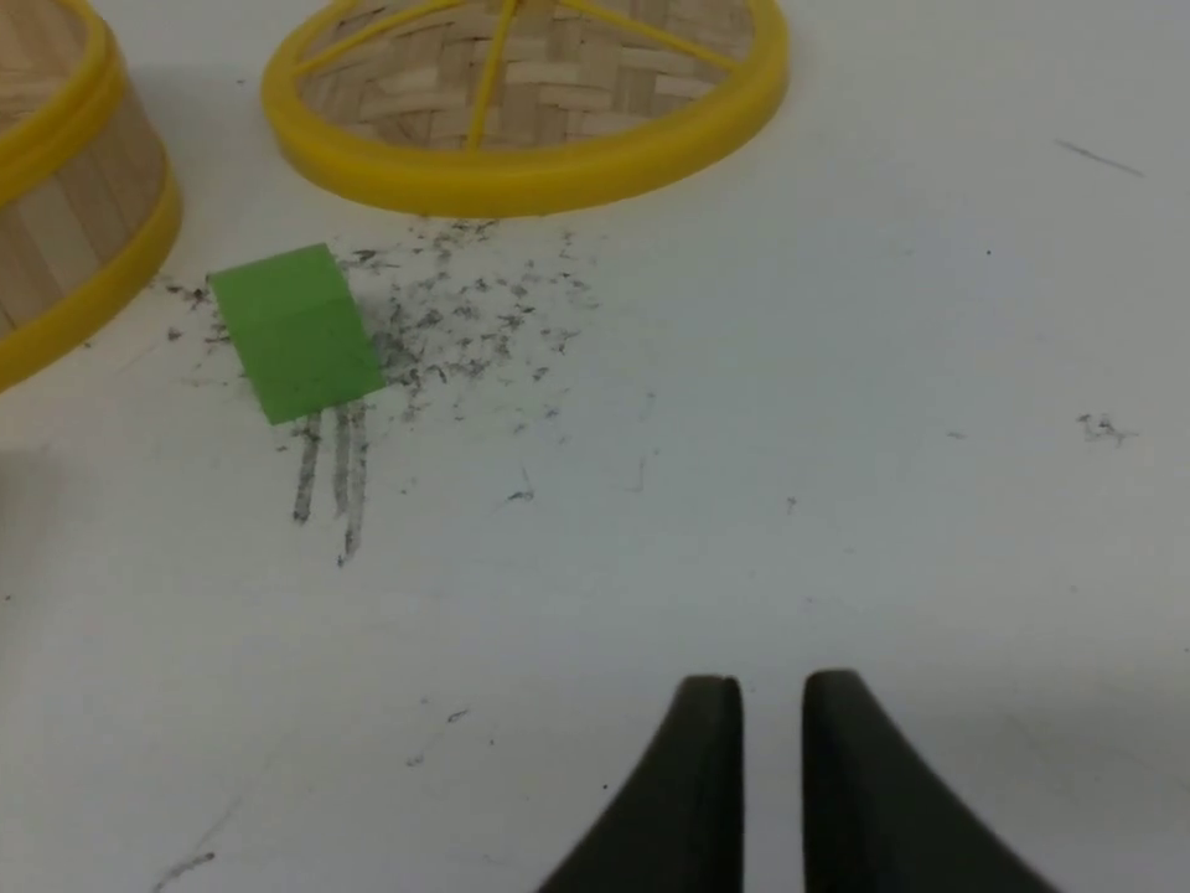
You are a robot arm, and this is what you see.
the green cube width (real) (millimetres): 32
